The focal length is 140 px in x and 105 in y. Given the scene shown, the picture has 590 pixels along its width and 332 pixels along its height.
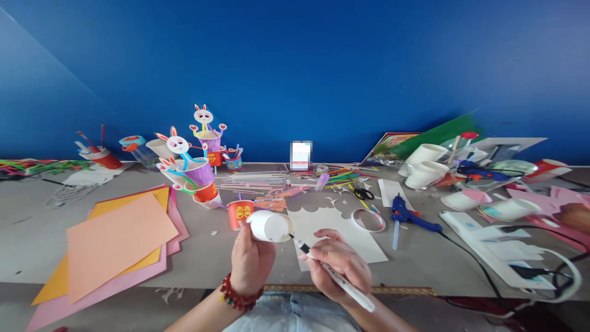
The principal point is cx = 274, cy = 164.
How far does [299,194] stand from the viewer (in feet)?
1.624

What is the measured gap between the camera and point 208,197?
1.306 ft

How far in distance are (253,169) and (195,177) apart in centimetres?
27.9

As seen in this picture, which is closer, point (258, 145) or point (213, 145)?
point (213, 145)

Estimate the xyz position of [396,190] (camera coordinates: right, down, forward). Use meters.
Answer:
(0.425, 0.119, 0.502)

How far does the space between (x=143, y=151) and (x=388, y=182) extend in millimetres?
901

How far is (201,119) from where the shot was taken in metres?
0.428

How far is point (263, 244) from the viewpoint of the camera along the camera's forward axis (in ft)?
0.873

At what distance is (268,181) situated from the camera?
54.3 centimetres

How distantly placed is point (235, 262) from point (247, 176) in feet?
1.195

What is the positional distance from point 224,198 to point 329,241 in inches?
14.29

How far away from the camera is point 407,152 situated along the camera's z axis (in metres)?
0.564

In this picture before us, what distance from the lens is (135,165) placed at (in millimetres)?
622

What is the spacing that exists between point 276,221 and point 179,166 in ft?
0.913

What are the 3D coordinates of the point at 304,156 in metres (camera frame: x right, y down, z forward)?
(0.108, -0.037, 0.534)

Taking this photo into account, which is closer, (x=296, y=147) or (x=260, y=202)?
(x=260, y=202)

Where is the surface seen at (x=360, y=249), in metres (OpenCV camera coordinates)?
(0.212, 0.282, 0.357)

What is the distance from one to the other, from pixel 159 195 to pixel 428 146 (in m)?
0.940

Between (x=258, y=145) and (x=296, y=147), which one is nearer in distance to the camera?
(x=296, y=147)

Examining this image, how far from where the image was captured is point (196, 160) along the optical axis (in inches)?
13.91

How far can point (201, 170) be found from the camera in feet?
1.094
